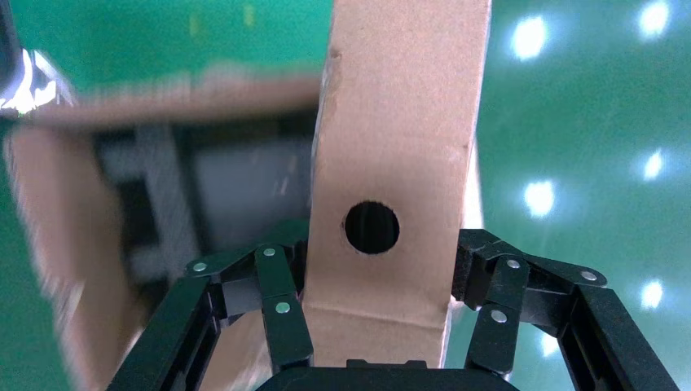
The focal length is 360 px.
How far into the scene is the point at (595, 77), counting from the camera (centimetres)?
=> Its depth is about 67.8 centimeters.
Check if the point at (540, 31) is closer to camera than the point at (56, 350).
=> no
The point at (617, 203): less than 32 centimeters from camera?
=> no
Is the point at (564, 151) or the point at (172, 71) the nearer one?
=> the point at (172, 71)
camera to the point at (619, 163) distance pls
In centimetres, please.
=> Roughly 70.9 centimeters.
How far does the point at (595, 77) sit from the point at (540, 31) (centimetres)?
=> That's roughly 15.7 centimeters.
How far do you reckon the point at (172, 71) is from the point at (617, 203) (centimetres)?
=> Straight line: 85.6 centimeters.
